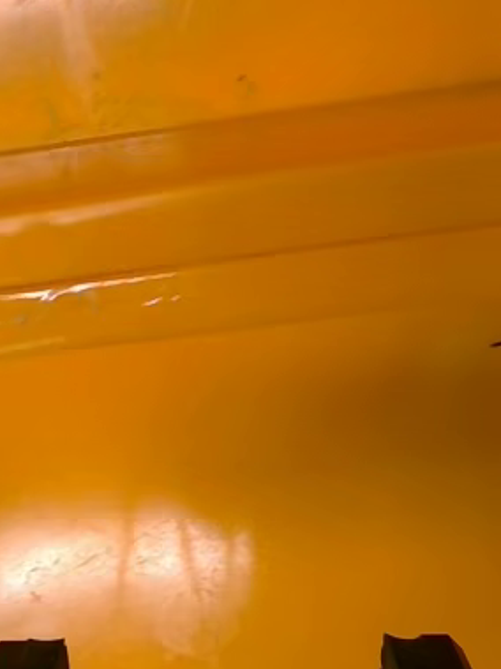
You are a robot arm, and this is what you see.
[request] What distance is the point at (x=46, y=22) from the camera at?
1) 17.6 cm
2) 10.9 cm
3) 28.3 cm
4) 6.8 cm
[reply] 1
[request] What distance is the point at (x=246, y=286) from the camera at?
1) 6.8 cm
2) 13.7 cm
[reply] 2
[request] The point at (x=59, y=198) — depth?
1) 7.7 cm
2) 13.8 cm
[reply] 2
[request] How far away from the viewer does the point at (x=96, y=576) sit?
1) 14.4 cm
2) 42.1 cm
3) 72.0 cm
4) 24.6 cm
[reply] 4
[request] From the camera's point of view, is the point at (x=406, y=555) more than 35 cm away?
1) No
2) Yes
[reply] 1
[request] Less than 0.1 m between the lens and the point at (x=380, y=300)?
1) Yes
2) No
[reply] 2
